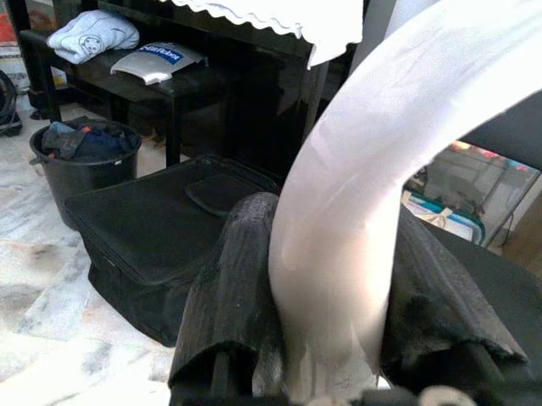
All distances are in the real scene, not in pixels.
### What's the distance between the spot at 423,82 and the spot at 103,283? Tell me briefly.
Around 0.877 metres, point to point.

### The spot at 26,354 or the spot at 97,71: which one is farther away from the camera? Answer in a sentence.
I think the spot at 97,71.

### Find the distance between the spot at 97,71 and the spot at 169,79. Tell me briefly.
Looks like 0.210 metres.

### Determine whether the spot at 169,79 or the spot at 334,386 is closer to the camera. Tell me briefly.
Should be the spot at 334,386.

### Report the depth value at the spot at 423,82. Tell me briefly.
0.067 metres from the camera.

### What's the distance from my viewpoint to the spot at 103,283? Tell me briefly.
Depth: 0.802 metres.

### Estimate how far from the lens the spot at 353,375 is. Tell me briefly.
Somewhere near 0.063 metres.

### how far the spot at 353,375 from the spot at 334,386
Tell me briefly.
0.004 metres or so.

